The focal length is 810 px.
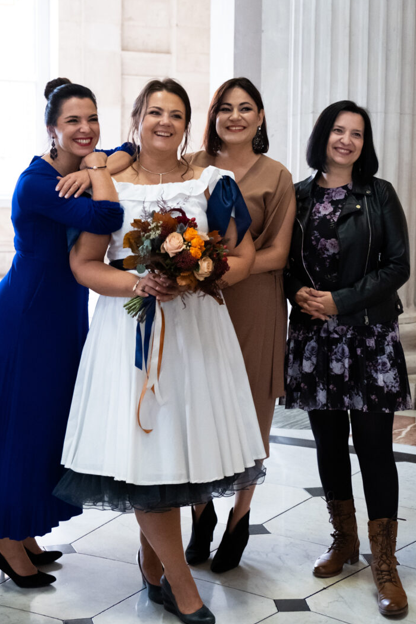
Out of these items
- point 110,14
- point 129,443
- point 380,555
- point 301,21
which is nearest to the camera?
point 129,443

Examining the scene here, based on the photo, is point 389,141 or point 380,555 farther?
point 389,141

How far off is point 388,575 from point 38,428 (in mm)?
1431

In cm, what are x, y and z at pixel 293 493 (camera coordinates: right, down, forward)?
(45, 95, 429)

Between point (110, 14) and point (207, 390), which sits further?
point (110, 14)

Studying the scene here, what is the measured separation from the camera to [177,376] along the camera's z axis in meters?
2.72

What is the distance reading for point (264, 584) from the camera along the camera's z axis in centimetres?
326

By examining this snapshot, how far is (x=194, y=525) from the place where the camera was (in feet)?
11.5

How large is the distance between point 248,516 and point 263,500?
0.88m

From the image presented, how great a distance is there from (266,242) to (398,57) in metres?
3.12

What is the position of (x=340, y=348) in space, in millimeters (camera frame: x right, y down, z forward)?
(507, 141, 3116)

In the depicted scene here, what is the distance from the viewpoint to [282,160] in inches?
265

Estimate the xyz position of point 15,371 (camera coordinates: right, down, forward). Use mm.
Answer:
(-715, 219, 3001)

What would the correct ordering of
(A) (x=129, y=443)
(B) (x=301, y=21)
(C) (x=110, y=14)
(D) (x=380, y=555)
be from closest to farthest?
(A) (x=129, y=443), (D) (x=380, y=555), (B) (x=301, y=21), (C) (x=110, y=14)

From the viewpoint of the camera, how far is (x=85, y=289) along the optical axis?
3.16m

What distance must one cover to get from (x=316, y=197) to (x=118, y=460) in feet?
4.26

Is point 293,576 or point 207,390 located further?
point 293,576

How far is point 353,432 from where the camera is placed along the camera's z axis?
315 centimetres

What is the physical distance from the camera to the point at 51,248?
117 inches

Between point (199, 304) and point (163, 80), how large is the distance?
0.80 m

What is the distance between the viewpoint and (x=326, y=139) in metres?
3.10

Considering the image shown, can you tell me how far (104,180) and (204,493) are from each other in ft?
3.67

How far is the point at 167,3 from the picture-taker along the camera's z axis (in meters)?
14.6
